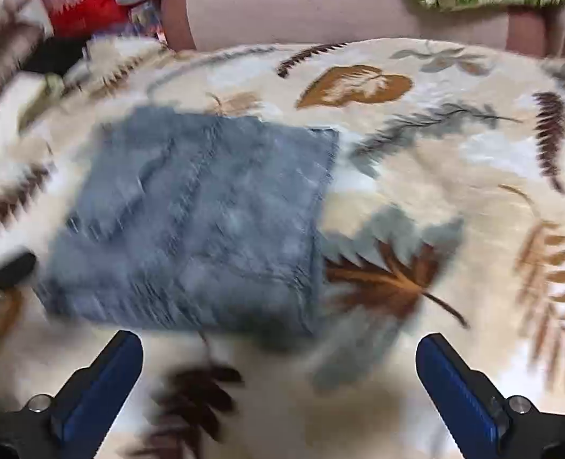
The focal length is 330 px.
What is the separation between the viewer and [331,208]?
9.59 inches

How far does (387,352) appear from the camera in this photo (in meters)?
0.17

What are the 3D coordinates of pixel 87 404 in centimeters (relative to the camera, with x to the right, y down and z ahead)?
(-5.2, 4.7, 6.7)

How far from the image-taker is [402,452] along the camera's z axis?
0.13 meters

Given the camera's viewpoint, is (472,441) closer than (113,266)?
Yes

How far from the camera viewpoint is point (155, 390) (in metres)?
0.17

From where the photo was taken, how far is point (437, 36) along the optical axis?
1.530 ft

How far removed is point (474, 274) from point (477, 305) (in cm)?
2.3

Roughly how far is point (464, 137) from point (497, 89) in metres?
0.15

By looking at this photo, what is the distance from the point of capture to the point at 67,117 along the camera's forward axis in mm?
409

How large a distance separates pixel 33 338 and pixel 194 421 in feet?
0.49

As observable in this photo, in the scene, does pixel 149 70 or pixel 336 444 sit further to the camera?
pixel 149 70

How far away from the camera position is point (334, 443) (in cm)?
14.2

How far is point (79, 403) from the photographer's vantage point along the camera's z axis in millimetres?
64

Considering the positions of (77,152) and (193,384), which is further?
(77,152)

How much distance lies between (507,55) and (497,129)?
0.28 metres

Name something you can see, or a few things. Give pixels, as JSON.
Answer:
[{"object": "pants", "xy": [196, 223]}]

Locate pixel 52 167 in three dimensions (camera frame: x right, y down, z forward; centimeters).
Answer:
(-31.1, -8.5, 35.9)
